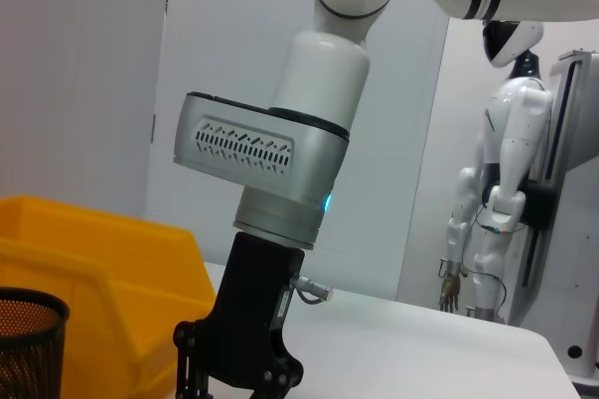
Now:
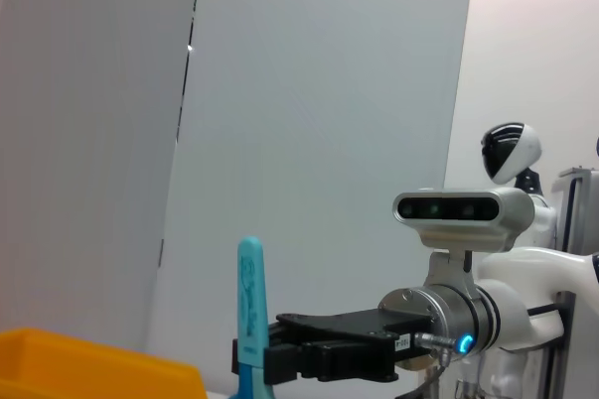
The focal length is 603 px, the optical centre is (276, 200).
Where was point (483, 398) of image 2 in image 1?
[466, 275]
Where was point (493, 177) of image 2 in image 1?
[492, 59]
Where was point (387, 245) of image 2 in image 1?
[381, 121]
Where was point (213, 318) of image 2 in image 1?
[206, 193]
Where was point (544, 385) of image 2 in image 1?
[526, 264]
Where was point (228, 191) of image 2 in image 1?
[220, 65]
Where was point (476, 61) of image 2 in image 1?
out of view
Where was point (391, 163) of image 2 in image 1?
[389, 35]
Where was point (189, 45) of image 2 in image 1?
out of view
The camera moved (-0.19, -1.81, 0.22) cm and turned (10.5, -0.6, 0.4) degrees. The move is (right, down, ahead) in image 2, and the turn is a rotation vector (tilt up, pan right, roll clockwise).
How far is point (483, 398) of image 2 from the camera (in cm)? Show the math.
In image 1: (466, 275)
Lens distortion: small
Without the rotation = (466, 275) rotated by (-10.5, 0.6, -0.4) degrees = (482, 390)
Shift in y = 390 - 398 = -8 px, too small to triangulate
Estimated depth ≈ 228.7 cm
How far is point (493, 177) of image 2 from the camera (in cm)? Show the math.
In image 1: (492, 59)
Lens distortion: small
Without the rotation = (492, 59) rotated by (-10.5, 0.6, -0.4) degrees = (493, 170)
Shift in y = 170 - 177 = -7 px, too small to triangulate
Estimated depth ≈ 215.8 cm
